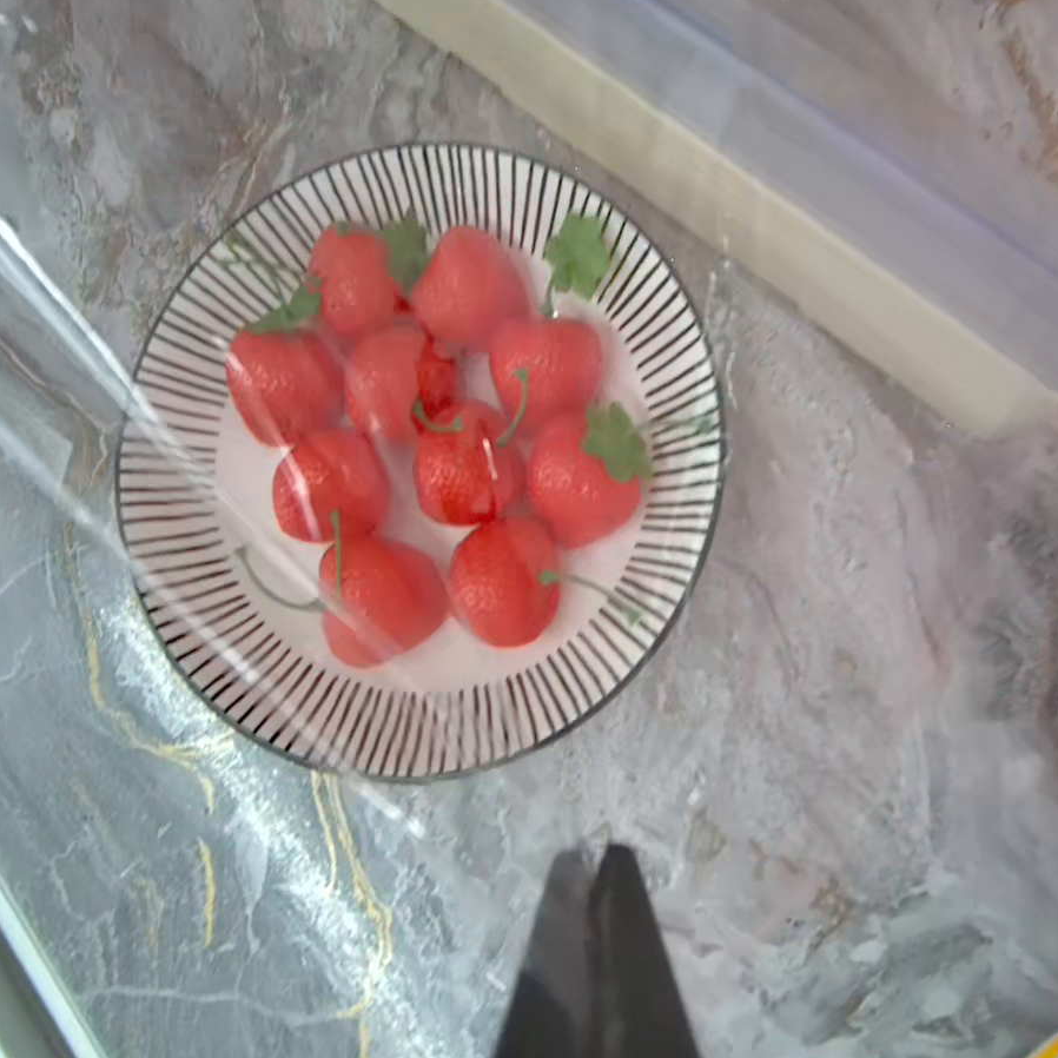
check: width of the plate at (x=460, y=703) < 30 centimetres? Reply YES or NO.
YES.
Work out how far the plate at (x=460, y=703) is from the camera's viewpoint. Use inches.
Roughly 10.3 inches.
